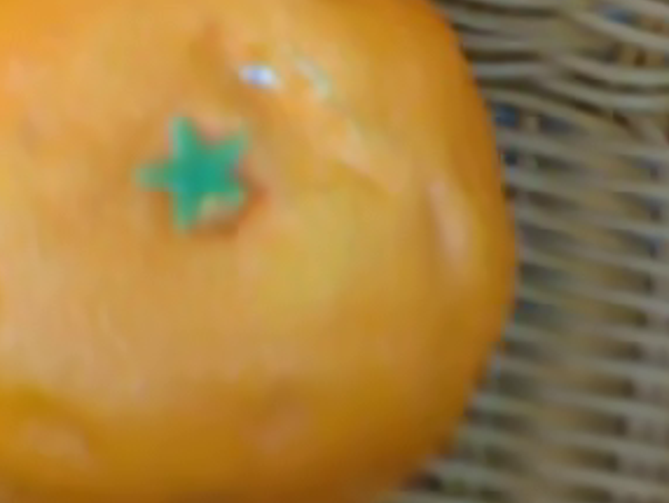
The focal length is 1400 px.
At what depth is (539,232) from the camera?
228mm

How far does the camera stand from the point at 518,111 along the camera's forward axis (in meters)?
0.23

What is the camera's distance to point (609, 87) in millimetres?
228

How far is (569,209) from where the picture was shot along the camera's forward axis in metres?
0.23

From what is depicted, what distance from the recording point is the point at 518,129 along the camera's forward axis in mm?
230

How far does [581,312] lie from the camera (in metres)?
0.23
